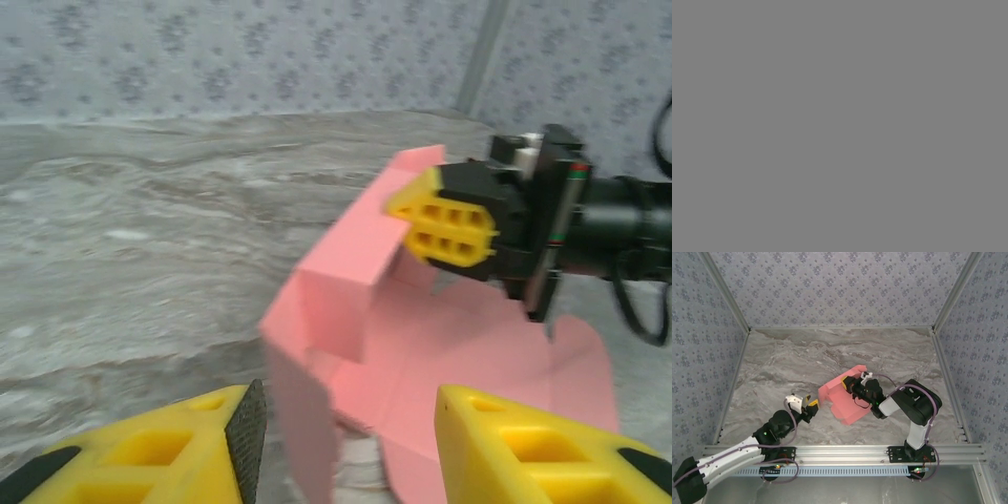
How much more forward travel do the fingers need to be level with the box at column 441, row 336?

Approx. 18.8 cm.

By how much, and which way, is the box at column 441, row 336 off to the side of the gripper?

7.3 cm right.

